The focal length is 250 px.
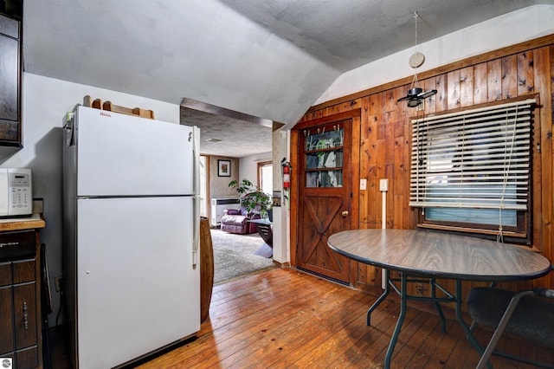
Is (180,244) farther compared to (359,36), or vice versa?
(359,36)

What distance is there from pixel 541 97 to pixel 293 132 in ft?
8.11

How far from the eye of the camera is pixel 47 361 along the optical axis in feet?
5.57

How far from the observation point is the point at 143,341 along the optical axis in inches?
67.2

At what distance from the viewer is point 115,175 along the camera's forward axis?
1.60 m

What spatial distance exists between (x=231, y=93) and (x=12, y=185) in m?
1.96

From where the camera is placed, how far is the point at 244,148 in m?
7.20

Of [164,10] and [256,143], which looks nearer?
[164,10]

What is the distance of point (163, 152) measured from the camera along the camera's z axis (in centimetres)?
181

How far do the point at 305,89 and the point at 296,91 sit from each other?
0.14 m

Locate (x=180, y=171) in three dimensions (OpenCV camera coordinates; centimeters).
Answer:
(-72, -9, 190)

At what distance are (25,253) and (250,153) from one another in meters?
6.93

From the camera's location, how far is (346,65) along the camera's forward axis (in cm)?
299

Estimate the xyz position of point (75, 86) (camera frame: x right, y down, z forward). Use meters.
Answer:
(-1.68, -0.82, 2.12)

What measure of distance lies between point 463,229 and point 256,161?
6.60 meters

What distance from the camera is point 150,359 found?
1.76 m

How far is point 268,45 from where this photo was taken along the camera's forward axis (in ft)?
7.90

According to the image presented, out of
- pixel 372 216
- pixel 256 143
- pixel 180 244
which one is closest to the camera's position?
pixel 180 244

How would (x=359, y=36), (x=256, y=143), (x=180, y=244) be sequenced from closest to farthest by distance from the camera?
(x=180, y=244), (x=359, y=36), (x=256, y=143)

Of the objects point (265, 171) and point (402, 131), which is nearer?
point (402, 131)

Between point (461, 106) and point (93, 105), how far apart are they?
2.98m

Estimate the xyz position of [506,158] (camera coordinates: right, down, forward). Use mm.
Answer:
(1828, -203, 2014)

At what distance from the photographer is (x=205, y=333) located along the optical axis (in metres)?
2.08
